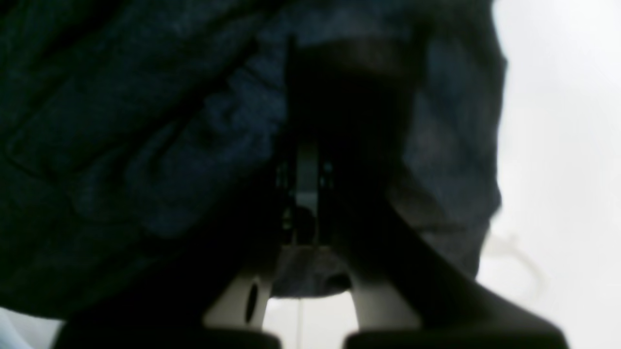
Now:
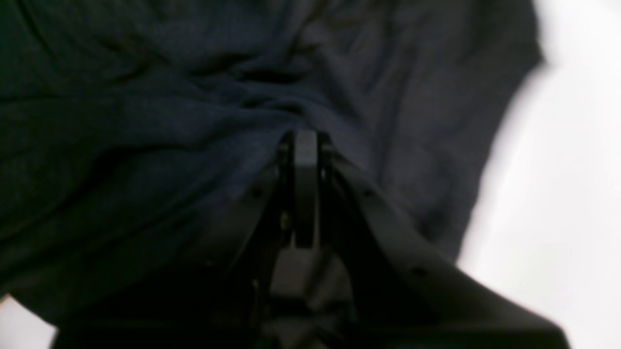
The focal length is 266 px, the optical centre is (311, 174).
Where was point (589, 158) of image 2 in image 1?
out of view
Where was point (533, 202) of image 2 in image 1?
[579, 160]
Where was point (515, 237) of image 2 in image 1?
[536, 215]
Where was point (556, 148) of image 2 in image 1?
out of view
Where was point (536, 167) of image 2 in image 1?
[599, 97]
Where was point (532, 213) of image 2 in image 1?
[573, 178]
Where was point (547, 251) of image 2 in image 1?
[587, 230]
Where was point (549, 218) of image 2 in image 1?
[602, 183]
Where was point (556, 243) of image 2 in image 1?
[604, 219]
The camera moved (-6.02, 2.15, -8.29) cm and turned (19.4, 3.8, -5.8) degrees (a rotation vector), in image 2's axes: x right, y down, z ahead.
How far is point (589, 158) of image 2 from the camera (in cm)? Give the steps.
Same point in image 1: out of view, so can't triangulate
Depth by eye ≈ 18.7 cm
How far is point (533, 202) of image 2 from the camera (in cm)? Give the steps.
Same point in image 1: (579, 160)
Lens distortion: small
Corrected for the turn = (579, 160) rotated by (-19.4, -3.8, 5.8) degrees = (555, 277)
Shift in y = 277 - 202 = 75 px
Pixels from centre = 277 - 174 = 103 px
Depth = (focal length · move down - pixels from centre · move ahead) / shift = (266 · 2.15 - 103 · (-8.29)) / 75 = (571.9 - (-853.87)) / 75 = 1425.77 / 75 = 19.0 cm
